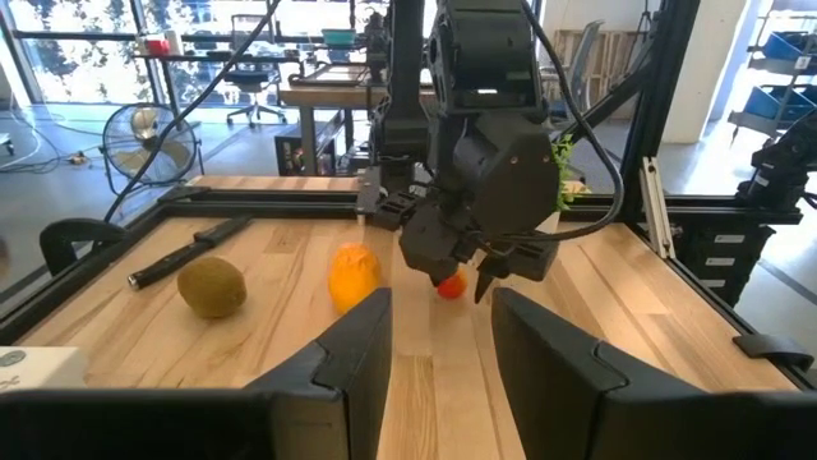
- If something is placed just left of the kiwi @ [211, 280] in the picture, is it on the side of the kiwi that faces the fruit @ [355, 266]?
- no
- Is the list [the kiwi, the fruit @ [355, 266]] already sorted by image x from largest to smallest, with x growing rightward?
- no
